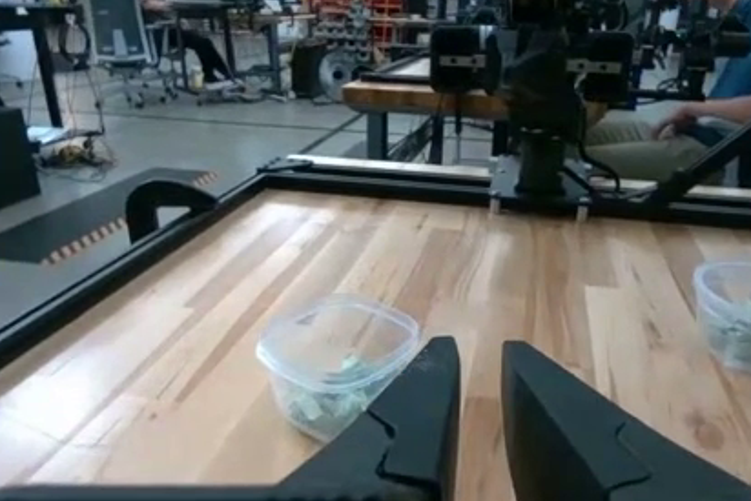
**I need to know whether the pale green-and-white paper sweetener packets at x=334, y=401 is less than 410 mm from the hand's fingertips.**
yep

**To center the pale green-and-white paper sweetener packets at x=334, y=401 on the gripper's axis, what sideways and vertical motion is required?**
70 mm left; 141 mm down

